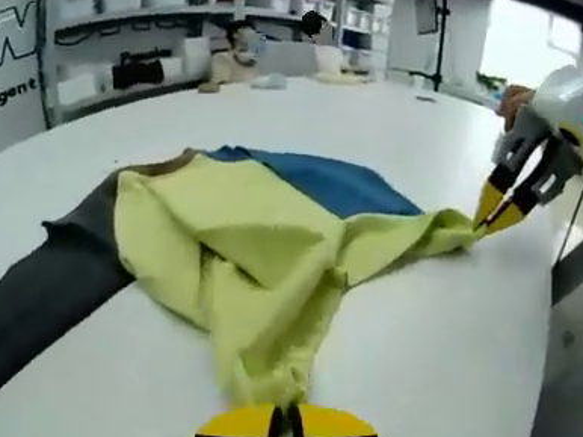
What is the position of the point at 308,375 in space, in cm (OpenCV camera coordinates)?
(1.0, 8.9, 16.7)

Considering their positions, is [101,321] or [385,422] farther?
[101,321]

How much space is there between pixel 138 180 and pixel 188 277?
190 millimetres

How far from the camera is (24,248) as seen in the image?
26.2cm

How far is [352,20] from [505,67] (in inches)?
105.03

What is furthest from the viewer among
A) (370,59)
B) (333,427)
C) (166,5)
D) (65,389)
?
(370,59)

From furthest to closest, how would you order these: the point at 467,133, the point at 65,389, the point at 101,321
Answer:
1. the point at 467,133
2. the point at 101,321
3. the point at 65,389

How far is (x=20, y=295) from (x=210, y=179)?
25.3 centimetres

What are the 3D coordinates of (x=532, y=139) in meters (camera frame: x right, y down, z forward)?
(0.197, -0.073, 0.206)

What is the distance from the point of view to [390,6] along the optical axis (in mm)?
4031

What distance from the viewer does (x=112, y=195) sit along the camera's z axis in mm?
335

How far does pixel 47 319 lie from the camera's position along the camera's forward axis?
0.186 m

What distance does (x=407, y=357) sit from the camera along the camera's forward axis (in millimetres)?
182

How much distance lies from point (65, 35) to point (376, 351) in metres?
2.817

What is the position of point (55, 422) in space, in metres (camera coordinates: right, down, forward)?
(-0.142, 0.113, 0.121)

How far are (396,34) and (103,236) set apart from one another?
5450mm

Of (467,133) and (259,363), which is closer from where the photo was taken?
(259,363)

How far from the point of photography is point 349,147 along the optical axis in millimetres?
537

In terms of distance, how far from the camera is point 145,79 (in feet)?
6.291

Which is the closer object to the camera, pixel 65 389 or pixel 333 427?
pixel 333 427

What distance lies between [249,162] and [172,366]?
1.029 ft

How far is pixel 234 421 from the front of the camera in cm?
8.5

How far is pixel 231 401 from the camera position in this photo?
0.153 metres
